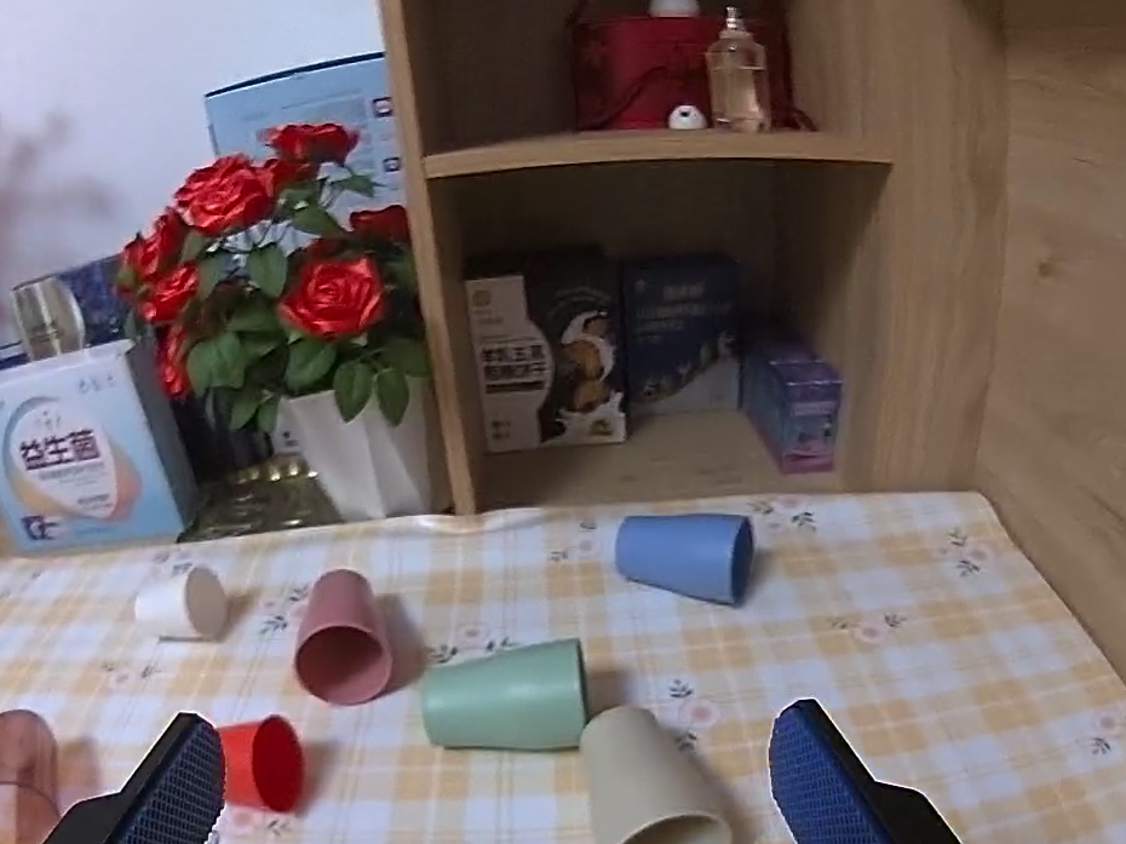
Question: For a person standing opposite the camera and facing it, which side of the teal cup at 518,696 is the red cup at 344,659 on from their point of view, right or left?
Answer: Right.

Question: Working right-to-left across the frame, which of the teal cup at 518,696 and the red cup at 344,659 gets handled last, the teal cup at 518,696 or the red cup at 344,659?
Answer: The red cup.

